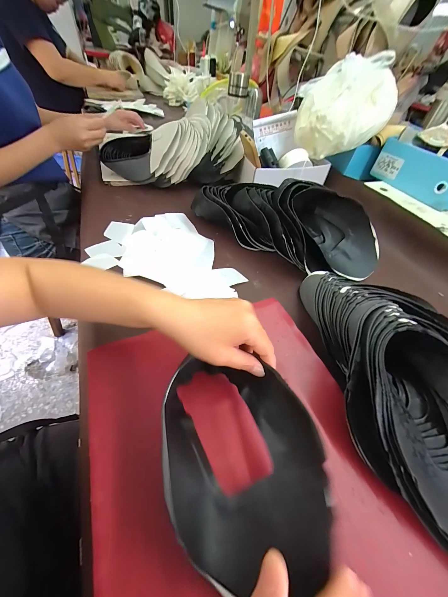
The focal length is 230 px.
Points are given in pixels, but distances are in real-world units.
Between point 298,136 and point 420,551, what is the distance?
818 millimetres

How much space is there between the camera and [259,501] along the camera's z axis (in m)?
0.203

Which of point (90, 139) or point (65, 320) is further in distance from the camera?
point (65, 320)

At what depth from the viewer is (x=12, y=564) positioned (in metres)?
0.239

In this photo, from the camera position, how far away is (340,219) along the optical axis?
1.570 ft

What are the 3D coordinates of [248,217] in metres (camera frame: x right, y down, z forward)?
(0.053, -0.178, 0.498)

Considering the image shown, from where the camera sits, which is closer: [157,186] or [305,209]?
[305,209]

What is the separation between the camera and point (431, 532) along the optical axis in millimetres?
210

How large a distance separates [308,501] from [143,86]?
2.068 meters

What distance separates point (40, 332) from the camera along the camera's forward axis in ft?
3.560

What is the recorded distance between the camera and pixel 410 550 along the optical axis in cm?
20.8

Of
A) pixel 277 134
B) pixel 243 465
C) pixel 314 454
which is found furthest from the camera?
pixel 277 134

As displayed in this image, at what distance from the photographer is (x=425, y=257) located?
50.5 centimetres

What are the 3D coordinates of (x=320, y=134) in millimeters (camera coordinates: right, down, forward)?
(256, -436, 604)

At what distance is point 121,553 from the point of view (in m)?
0.194

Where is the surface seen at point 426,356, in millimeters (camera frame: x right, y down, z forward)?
(264, 76, 297)

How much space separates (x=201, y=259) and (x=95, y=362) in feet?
0.915

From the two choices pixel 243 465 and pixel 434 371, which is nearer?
pixel 243 465

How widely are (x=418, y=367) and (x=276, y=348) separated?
18.6 cm

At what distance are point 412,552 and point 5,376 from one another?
51.98 inches

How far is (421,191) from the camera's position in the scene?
0.597 metres

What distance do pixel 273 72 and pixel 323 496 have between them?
1.514 meters

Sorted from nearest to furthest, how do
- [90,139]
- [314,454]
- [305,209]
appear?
[314,454], [305,209], [90,139]
